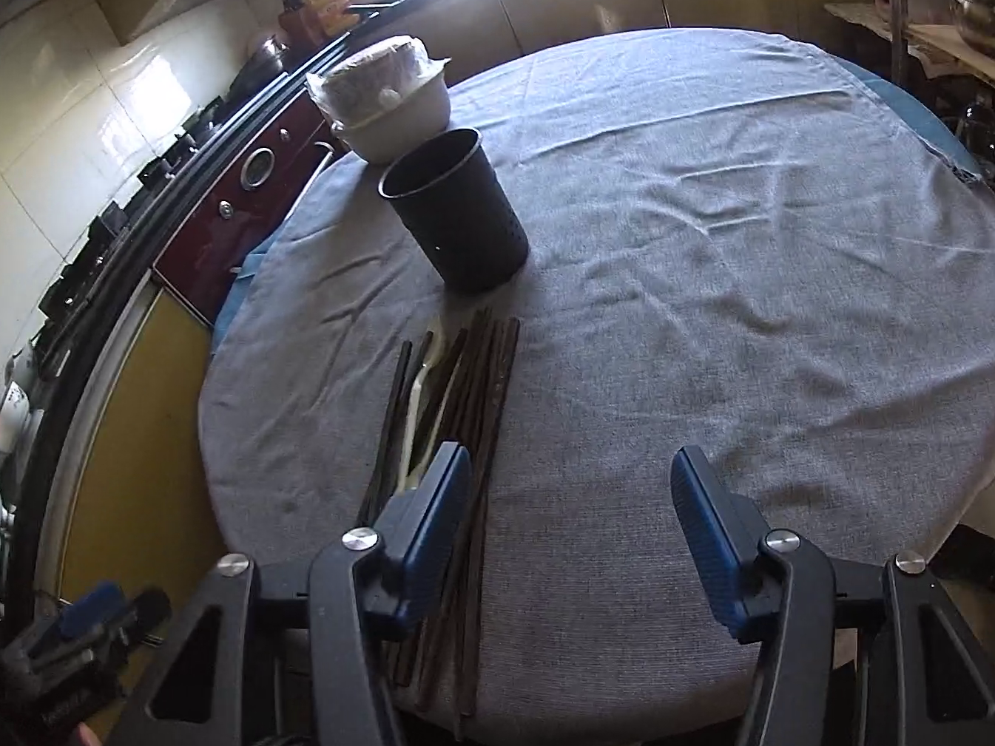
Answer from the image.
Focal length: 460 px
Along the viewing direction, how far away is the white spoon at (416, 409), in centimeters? Roughly 27.5 centimeters from the viewpoint.
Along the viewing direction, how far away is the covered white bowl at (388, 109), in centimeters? Roughly 48.9 centimeters from the viewpoint.
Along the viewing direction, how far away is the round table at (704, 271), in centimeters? Roughly 28.8 centimeters from the viewpoint.
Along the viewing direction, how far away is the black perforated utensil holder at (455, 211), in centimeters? Roughly 28.6 centimeters from the viewpoint.
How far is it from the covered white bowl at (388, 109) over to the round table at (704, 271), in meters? 0.444 meters or so.
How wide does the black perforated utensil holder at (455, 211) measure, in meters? Probably around 0.070 meters.
